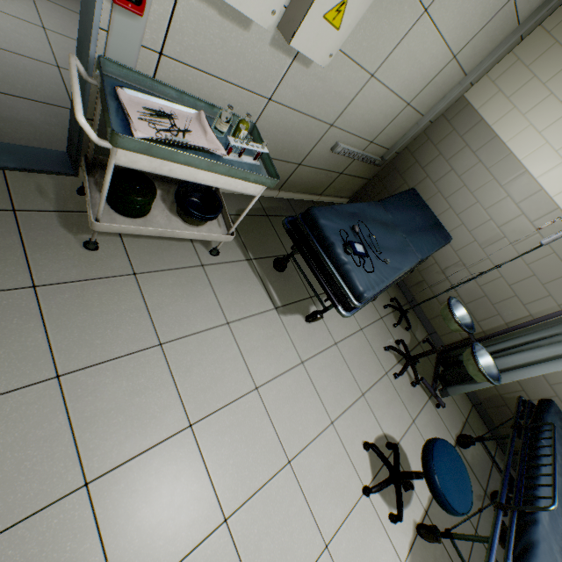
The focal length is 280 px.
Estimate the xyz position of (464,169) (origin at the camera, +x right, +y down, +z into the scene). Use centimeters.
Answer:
(218, -132, 333)

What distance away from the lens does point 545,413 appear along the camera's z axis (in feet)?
8.50

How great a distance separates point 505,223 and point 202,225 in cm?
329

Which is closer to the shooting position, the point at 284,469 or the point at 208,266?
the point at 284,469

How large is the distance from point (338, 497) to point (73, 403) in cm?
173

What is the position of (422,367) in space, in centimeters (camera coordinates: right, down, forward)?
(170, 104, 337)

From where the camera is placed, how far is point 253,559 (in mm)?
1455

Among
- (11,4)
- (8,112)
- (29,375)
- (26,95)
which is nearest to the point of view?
(29,375)

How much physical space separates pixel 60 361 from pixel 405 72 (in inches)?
131

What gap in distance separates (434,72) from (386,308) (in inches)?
98.1

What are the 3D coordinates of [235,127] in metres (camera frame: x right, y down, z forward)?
(-0.27, -0.93, 1.71)

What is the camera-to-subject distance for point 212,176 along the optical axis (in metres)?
1.54

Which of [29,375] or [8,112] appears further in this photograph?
[8,112]

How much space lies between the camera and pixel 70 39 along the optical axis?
257cm

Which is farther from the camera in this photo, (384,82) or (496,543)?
(384,82)

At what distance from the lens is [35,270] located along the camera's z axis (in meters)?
1.52

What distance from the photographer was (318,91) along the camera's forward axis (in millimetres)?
2229

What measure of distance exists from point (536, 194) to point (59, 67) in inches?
182

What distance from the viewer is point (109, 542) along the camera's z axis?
119 centimetres

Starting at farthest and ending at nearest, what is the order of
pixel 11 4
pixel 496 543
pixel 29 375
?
pixel 11 4 → pixel 496 543 → pixel 29 375

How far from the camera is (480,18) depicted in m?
2.33

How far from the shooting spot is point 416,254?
2.77 m

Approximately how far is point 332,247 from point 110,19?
5.30ft
